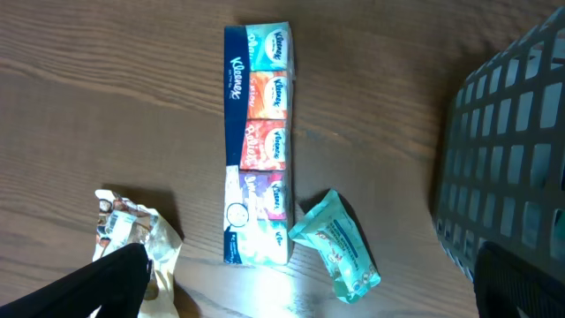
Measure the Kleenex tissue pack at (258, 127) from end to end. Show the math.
Actual size ≈ 26.4 cm
Edge pixels: (258, 263), (259, 25)
Apparent size = √((259 − 258)² + (263 − 25)²) = 238 px
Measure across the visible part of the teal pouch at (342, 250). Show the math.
Actual size ≈ 12.1 cm
Edge pixels: (310, 210), (371, 287)
Apparent size = √((371 − 310)² + (287 − 210)²) = 98 px
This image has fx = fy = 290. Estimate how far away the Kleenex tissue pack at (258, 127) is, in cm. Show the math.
Distance = focal length × actual size / apparent size = 290 × 26.4 / 238 = 32.2 cm
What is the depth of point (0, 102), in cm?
39.9
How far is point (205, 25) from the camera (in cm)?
37.6
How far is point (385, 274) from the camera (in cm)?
36.5
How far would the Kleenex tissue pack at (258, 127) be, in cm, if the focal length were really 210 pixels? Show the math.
Distance = focal length × actual size / apparent size = 210 × 26.4 / 238 = 23.3 cm
